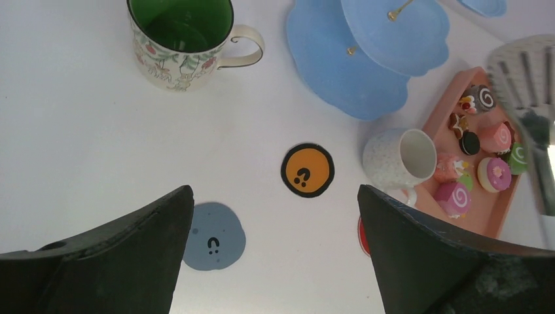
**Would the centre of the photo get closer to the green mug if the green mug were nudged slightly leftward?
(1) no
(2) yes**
1

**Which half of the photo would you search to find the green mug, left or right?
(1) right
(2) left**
2

